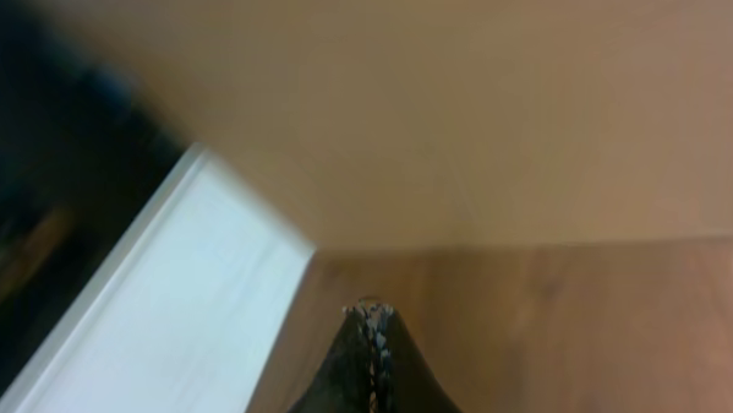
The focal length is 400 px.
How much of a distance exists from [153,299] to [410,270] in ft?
1.566

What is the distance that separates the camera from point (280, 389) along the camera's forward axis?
0.794 meters

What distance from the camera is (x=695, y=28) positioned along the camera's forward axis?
0.364 m

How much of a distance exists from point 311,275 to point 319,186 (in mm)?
298

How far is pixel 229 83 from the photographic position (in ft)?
1.988

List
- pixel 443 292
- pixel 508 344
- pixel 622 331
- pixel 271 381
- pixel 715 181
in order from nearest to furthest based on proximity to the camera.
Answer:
pixel 715 181 → pixel 622 331 → pixel 508 344 → pixel 443 292 → pixel 271 381

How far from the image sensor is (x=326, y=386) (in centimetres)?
6.2

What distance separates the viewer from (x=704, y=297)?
538mm

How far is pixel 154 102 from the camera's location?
698 millimetres

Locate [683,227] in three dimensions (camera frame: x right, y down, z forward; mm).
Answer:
(456, 30, 571)

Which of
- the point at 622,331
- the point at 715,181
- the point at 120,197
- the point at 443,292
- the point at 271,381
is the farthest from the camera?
the point at 120,197

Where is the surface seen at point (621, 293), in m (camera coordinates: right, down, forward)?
(0.380, 0.130, 0.592)

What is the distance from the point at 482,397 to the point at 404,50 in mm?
506

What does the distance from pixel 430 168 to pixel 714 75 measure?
34.7cm

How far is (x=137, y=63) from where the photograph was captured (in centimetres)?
63.2

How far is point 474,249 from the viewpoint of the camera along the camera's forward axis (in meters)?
0.772

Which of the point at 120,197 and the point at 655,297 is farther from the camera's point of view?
the point at 120,197

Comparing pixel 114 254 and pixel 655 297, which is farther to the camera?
pixel 114 254

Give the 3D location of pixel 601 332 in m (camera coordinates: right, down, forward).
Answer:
(0.339, 0.182, 0.573)

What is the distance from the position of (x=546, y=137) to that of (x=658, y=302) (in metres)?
0.291

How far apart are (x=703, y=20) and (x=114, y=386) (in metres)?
0.861

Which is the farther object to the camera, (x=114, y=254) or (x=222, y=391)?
(x=222, y=391)

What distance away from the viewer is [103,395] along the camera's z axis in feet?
1.946
